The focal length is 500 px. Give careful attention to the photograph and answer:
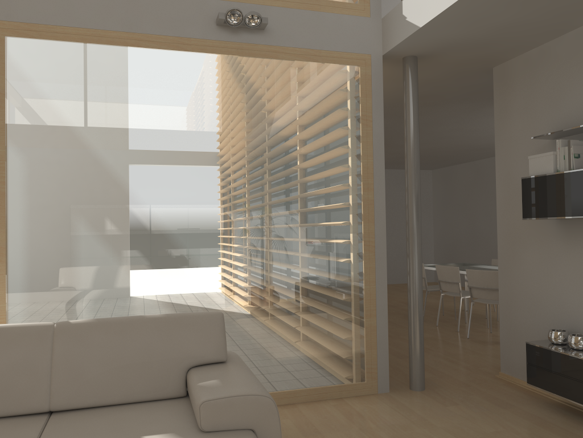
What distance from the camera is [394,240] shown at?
1190 cm

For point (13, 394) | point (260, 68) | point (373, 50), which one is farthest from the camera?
point (373, 50)

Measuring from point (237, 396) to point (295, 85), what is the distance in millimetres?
2439

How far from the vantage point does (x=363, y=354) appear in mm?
3969

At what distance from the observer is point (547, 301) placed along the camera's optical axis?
3874 mm

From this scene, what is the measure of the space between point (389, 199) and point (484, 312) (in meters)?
4.61

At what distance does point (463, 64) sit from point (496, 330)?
3.56 m

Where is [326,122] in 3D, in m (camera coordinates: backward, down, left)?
(-3.93, -0.75, -0.27)

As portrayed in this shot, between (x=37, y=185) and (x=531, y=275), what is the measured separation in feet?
12.2

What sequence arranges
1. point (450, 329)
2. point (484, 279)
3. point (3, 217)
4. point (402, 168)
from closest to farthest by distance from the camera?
1. point (3, 217)
2. point (484, 279)
3. point (450, 329)
4. point (402, 168)

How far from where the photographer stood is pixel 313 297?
3.86 m

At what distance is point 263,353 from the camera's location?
147 inches

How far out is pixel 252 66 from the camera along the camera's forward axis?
149 inches

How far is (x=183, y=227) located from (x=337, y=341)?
147cm

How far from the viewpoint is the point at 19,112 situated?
332 cm

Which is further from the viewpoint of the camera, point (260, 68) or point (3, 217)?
point (260, 68)

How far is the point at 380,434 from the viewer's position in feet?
10.5

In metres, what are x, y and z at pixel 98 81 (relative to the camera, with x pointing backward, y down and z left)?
(-3.46, -0.94, 1.32)

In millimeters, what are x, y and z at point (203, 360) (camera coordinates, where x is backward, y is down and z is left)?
(-2725, 763, 475)

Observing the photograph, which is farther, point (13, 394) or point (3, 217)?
point (3, 217)

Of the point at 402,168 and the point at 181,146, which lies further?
the point at 402,168

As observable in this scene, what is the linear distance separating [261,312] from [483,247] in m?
7.90

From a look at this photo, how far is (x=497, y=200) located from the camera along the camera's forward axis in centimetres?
440
